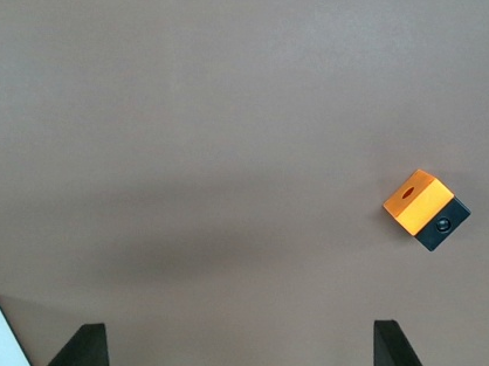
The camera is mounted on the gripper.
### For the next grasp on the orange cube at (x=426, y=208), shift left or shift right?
right

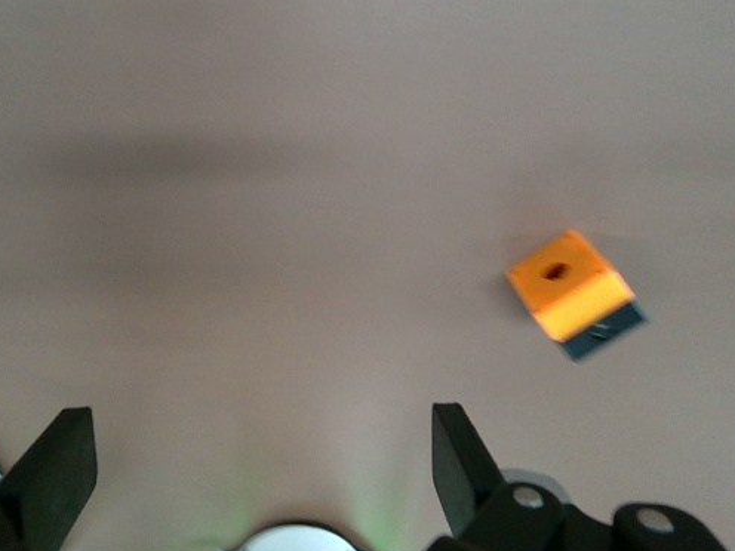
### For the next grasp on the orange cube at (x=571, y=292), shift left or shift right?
right

